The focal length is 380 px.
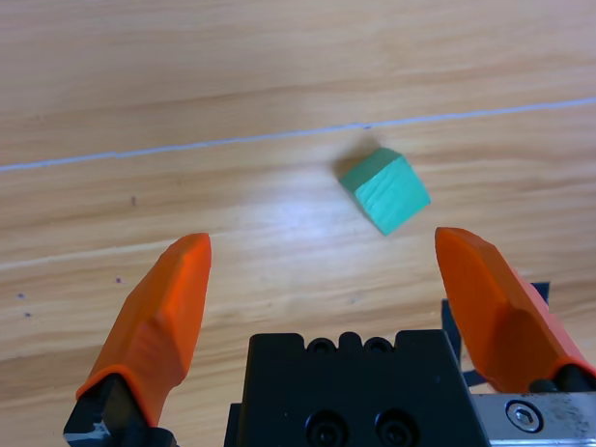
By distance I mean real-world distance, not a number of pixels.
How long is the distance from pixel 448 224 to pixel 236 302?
18.1cm

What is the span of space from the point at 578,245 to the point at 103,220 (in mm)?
388

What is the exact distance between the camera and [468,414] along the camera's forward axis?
6.3 centimetres

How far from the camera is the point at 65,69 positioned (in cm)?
23.6

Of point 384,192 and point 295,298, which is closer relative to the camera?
point 384,192

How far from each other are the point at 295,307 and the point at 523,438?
9.86 inches

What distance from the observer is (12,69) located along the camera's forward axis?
23.3 cm

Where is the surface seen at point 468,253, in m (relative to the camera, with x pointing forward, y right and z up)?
(0.114, 0.052, -0.009)

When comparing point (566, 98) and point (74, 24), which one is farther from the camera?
point (566, 98)

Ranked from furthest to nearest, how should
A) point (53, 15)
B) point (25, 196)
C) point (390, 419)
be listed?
point (25, 196) > point (53, 15) > point (390, 419)

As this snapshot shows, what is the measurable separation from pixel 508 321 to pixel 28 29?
0.951ft

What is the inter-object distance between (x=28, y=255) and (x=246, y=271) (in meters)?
0.155

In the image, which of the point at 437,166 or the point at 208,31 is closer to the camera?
the point at 208,31

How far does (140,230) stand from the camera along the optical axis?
27.3 cm

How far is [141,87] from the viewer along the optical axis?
0.803 feet

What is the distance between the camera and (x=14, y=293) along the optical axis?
0.903 ft

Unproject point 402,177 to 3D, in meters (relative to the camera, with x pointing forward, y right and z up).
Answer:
(0.244, 0.067, 0.030)

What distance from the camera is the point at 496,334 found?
100 millimetres

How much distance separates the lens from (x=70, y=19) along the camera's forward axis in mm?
228

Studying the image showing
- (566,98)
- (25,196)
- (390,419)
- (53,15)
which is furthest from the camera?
(566,98)

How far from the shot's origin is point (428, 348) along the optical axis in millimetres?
76

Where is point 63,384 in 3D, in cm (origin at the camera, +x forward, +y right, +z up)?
(30.3, -18.9, -13.0)

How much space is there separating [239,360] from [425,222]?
19.1cm
